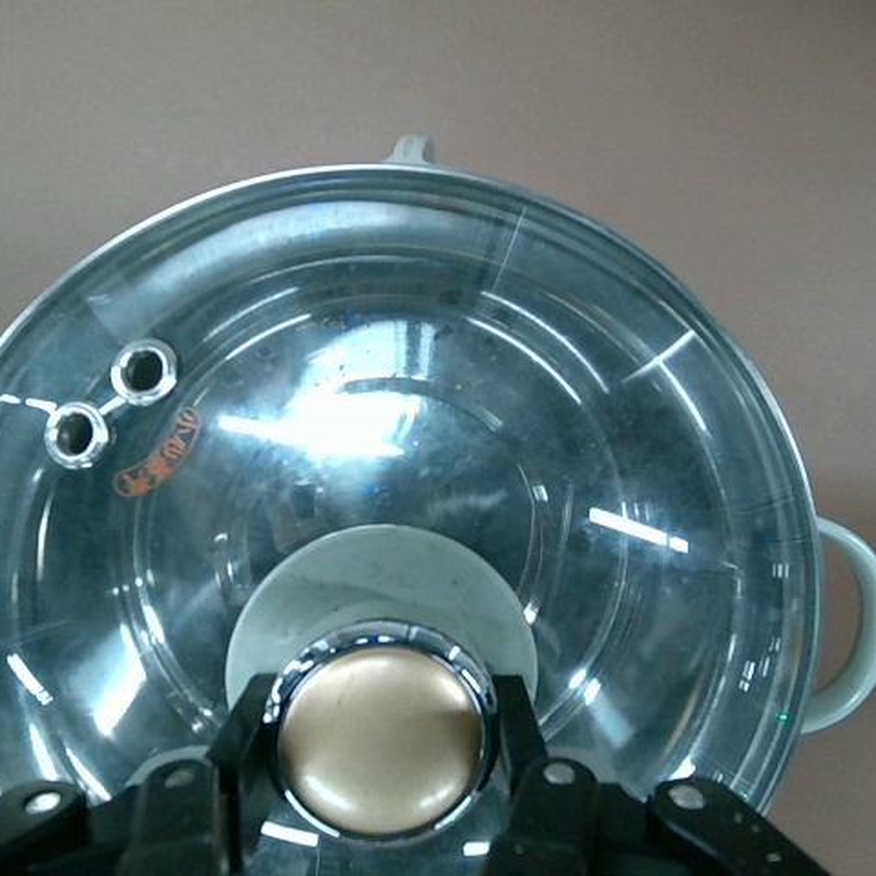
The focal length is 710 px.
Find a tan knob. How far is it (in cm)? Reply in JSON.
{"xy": [384, 732], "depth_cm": 13.1}
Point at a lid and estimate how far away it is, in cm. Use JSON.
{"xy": [391, 420], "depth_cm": 21.5}
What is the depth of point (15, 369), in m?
0.17
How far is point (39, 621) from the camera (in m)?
0.19
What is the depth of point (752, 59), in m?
0.32
